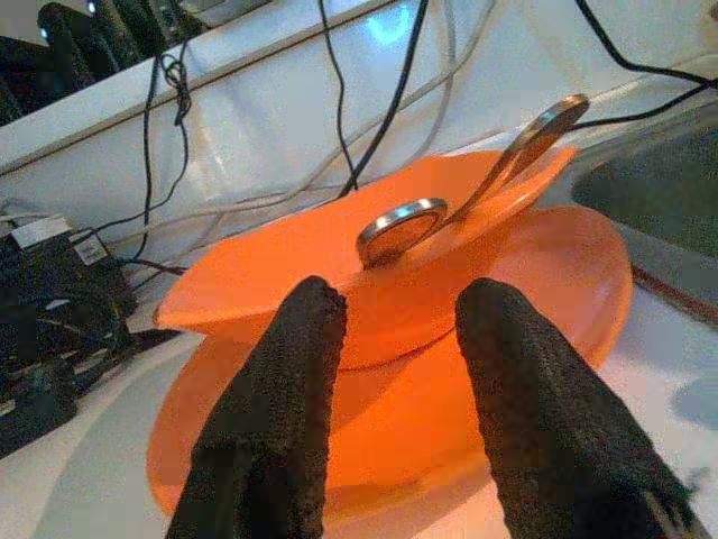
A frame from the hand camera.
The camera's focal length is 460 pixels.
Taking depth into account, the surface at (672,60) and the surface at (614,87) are 2.4 inches apart.
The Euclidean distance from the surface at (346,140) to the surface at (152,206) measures 9.5 inches.
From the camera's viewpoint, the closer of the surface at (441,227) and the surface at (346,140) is the surface at (441,227).
